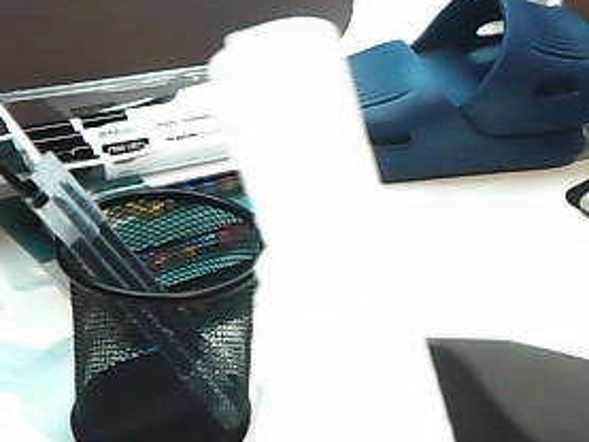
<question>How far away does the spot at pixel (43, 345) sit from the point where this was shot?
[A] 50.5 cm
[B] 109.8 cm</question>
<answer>A</answer>
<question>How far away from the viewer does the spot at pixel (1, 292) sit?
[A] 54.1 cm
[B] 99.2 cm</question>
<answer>A</answer>
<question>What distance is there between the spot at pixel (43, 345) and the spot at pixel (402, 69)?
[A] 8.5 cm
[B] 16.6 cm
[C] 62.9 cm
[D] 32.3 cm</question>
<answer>D</answer>
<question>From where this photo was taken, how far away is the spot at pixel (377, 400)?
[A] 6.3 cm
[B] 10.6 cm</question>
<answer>B</answer>
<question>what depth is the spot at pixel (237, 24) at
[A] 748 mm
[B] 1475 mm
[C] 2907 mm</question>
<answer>A</answer>
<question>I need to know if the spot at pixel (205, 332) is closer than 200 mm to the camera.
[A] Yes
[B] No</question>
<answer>B</answer>
